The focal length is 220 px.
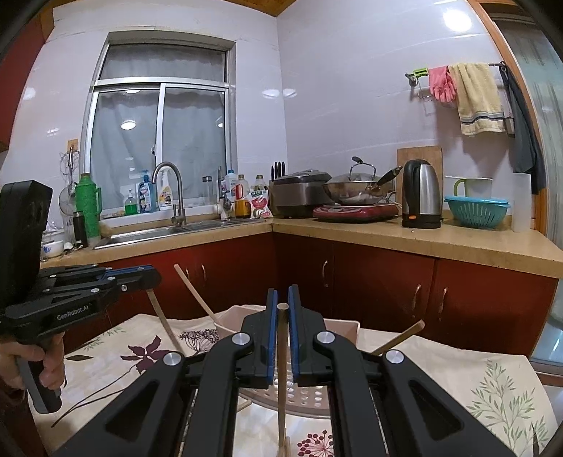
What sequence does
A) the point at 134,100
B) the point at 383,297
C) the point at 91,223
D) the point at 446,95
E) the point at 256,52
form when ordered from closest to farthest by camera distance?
1. the point at 383,297
2. the point at 446,95
3. the point at 91,223
4. the point at 134,100
5. the point at 256,52

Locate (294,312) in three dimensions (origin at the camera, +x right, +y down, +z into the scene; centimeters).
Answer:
(0.6, 3.7, 9.5)

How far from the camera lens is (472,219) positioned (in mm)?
570

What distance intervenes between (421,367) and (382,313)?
306 mm

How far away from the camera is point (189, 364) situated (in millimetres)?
66

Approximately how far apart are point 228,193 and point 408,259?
3.629 ft

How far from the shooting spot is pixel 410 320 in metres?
0.51

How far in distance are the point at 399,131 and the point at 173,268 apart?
1.25 m

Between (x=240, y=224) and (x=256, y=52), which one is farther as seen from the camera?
(x=256, y=52)

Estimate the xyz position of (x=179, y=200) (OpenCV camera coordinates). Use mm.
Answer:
(-575, -162, 1164)

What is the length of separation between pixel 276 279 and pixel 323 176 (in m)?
0.58

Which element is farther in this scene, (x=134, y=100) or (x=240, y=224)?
(x=134, y=100)

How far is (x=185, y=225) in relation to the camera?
1.18 metres

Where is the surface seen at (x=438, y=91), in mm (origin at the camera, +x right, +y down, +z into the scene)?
(684, -614, 650)

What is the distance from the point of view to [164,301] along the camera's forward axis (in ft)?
2.39

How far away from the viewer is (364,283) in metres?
0.64

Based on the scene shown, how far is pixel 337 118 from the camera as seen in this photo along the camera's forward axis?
4.257 feet

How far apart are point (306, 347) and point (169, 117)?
69.85 inches

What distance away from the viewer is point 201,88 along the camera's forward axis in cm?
141.1

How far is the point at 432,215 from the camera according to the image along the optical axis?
23.77 inches

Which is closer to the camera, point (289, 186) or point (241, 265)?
point (241, 265)

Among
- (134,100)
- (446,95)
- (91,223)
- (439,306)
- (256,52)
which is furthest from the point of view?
(256,52)

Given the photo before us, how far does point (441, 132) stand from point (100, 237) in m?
1.81
